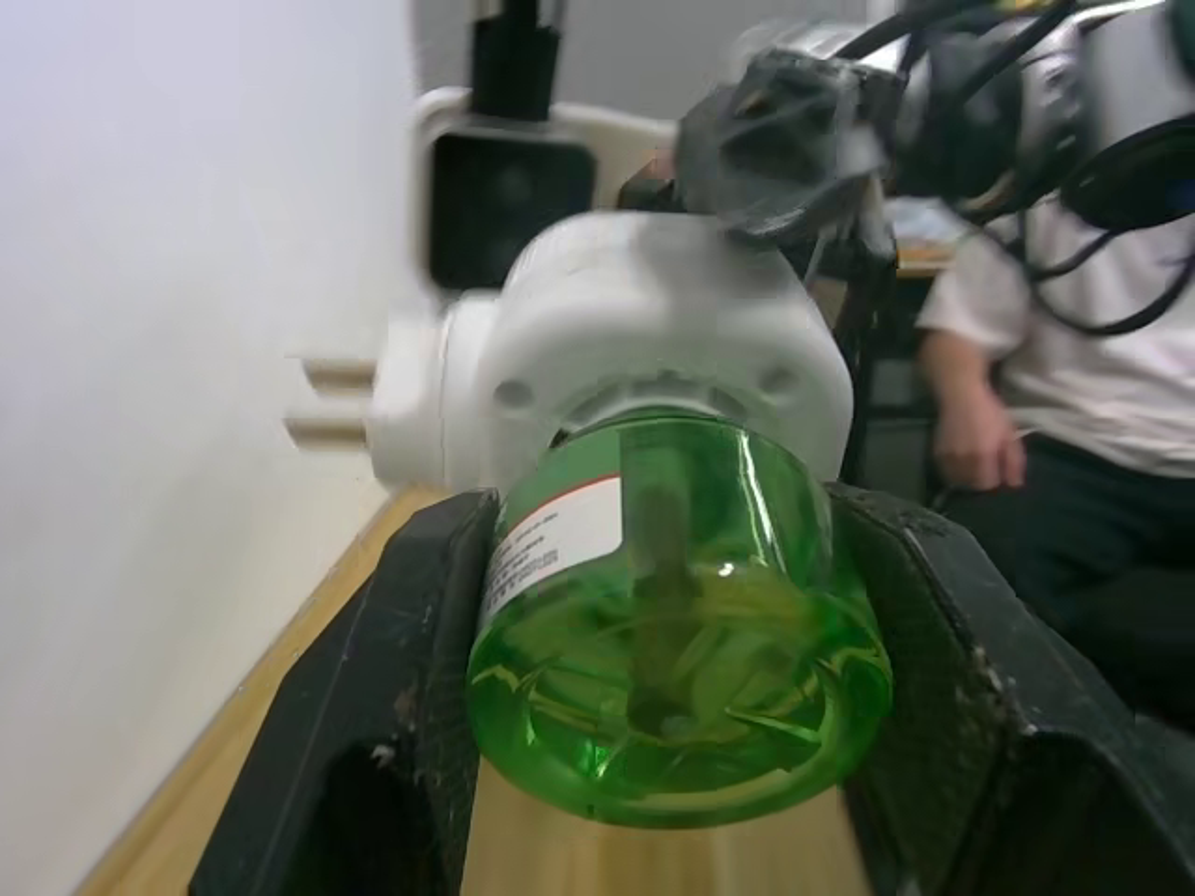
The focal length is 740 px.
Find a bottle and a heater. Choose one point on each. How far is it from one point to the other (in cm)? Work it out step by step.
Bottle: pixel (673, 618), depth ≈ 6.7 cm
Heater: pixel (635, 357), depth ≈ 9.7 cm
Offset in the image plane ≈ 2.7 cm
Depth offset = 9.7 − 6.7 = 3.0 cm
Straight-line distance = √(offset in the image plane² + depth offset²) = √(2.7² + 3.0²) = 4.0 cm
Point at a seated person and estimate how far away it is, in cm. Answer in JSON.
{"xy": [1046, 430], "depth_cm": 89.8}
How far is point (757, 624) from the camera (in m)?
0.067
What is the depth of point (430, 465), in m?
0.115
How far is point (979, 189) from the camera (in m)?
0.246
